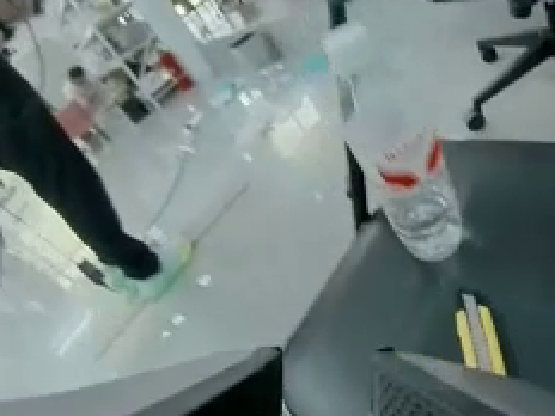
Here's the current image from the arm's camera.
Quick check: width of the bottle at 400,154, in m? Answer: approx. 0.060 meters
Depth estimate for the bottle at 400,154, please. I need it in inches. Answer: approx. 10.4 inches
